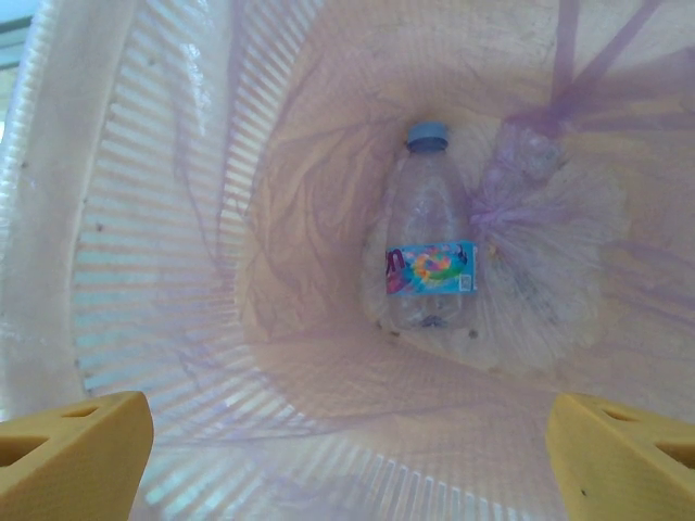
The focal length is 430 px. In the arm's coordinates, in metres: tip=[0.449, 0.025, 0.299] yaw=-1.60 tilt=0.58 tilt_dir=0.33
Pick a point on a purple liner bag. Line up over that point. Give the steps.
Purple liner bag: pixel (543, 206)
Spot straight below the gripper: (422, 320)
Offset right in the image ~ 0.099 m
Offset up in the image ~ 0.095 m
Image right, in the arm's axes = (cos(yaw), sin(yaw)) = (cos(-1.60), sin(-1.60)) = (-0.029, -1.000)
Image up, in the arm's axes = (-sin(yaw), cos(yaw)) = (1.000, -0.029)
Move = offset right * image right + offset up * image up = 0.099 * (-0.029, -1.000) + 0.095 * (1.000, -0.029) = (0.092, -0.102) m
Goal = tip + move = (0.449, 0.025) + (0.092, -0.102) = (0.541, -0.077) m
Distance to move = sqrt(0.092**2 + (-0.102)**2) = 0.137 m
Already lined up (within 0.02 m)? 0.137 >= 0.02, so no
